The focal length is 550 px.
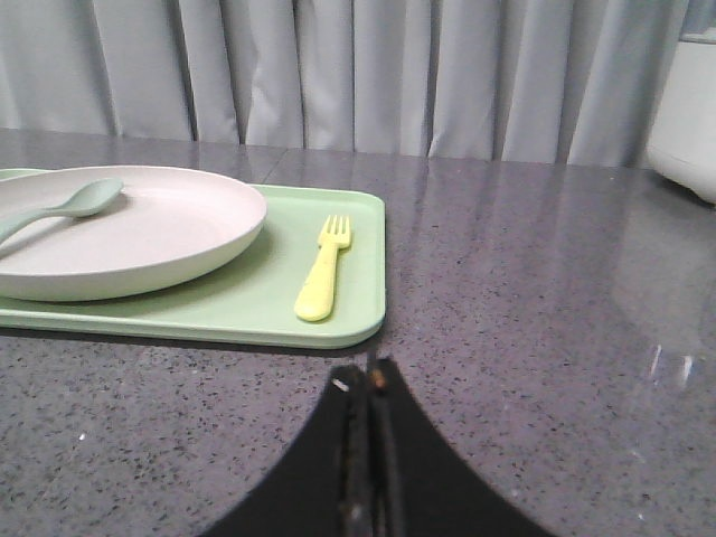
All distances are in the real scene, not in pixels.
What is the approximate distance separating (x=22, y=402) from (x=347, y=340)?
0.152 meters

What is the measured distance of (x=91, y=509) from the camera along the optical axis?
0.199 metres

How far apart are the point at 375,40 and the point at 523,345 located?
19.16 inches

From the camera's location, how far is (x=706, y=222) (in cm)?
53.2

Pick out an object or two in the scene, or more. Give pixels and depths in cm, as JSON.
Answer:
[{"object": "plate", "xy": [145, 228], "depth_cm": 44.2}]

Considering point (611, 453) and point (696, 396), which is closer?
point (611, 453)

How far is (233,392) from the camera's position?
0.262 metres

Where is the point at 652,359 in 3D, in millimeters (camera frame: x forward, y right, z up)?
(307, 165, -58)

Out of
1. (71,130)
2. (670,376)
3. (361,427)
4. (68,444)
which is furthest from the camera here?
(71,130)

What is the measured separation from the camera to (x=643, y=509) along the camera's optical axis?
21.1 centimetres

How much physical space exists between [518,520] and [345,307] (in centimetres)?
27.7

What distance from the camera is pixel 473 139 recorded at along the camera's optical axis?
0.726m

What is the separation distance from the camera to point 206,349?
0.294 metres

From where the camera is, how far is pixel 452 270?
1.321ft

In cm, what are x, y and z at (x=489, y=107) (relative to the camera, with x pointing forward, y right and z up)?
(70.8, 17.3, 18.9)

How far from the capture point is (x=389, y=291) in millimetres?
367

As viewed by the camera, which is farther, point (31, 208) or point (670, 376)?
point (31, 208)

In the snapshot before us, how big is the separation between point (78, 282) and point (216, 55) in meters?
0.505
